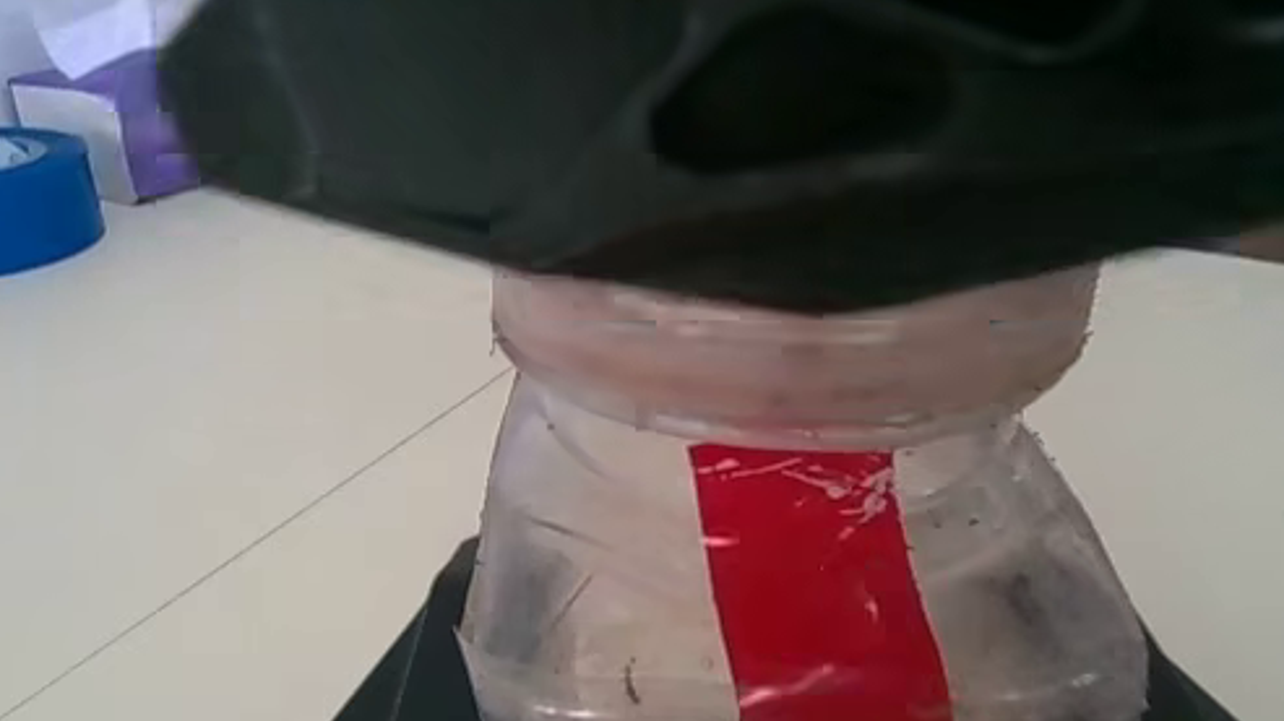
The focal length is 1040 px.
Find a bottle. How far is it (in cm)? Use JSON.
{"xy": [808, 654], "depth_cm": 5.7}
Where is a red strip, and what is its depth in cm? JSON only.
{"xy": [845, 698], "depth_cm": 5.6}
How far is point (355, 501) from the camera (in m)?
0.321
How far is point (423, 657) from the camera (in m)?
0.069
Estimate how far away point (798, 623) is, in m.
0.058
